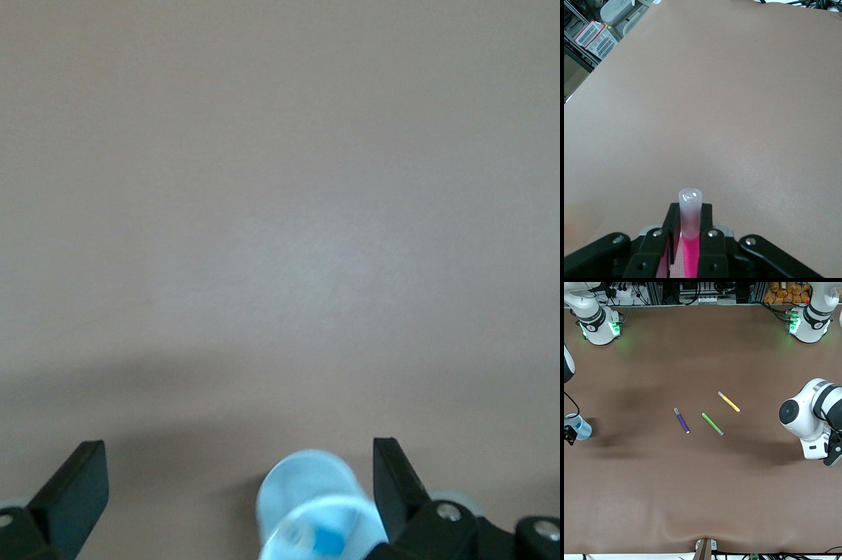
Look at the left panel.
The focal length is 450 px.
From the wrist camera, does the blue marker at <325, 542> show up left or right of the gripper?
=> Right
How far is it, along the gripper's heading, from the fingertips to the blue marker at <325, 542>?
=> 154 mm
